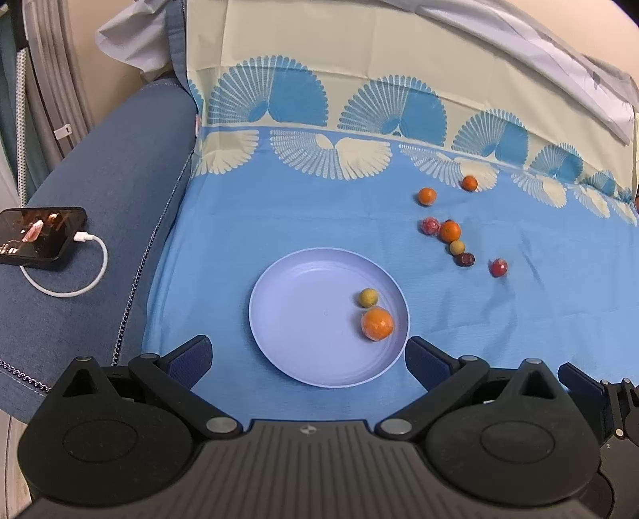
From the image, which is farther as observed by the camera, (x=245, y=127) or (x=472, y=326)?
(x=245, y=127)

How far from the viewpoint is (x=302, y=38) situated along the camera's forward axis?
0.48 metres

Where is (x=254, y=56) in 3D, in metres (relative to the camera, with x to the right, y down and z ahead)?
(-0.117, -0.435, 0.495)

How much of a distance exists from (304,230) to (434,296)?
0.23 metres

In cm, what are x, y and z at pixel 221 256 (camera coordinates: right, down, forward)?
(-13.2, -1.6, 42.3)

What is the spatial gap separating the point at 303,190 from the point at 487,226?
369 millimetres

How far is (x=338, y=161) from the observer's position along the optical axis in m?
0.59

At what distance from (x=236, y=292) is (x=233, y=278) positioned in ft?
0.08

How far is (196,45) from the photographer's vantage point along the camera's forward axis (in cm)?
47.0

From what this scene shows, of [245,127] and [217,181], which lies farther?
[245,127]

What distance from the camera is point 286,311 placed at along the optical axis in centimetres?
36.9

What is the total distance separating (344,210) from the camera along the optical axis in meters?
0.51

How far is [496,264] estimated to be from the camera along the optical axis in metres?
0.43

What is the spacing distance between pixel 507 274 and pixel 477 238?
8.9 cm

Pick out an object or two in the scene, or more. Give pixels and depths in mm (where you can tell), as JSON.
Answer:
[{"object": "phone", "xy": [40, 236]}, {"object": "lilac plate", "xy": [304, 288], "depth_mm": 393}, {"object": "red fruit", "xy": [499, 266], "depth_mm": 427}, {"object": "small yellow-green fruit", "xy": [368, 298], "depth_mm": 371}, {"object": "white charging cable", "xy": [104, 261]}, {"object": "dark date", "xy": [465, 260], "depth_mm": 437}]

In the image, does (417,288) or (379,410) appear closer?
(379,410)

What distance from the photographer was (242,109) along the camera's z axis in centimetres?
56.1

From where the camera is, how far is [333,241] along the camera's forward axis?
0.46 metres
